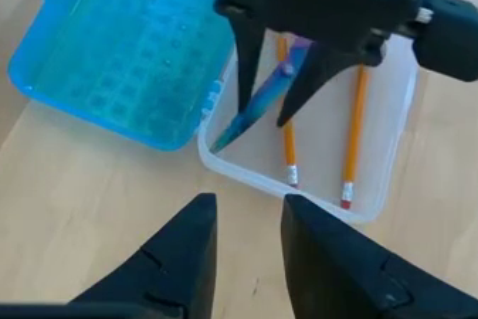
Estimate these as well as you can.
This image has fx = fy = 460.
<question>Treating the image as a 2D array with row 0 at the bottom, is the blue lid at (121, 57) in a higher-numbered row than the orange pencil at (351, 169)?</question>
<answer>yes</answer>
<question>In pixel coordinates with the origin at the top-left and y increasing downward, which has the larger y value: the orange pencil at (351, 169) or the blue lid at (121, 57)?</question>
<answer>the orange pencil</answer>
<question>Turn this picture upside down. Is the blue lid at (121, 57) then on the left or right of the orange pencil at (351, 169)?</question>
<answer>right</answer>
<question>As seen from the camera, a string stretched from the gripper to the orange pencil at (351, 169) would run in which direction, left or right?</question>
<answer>right</answer>
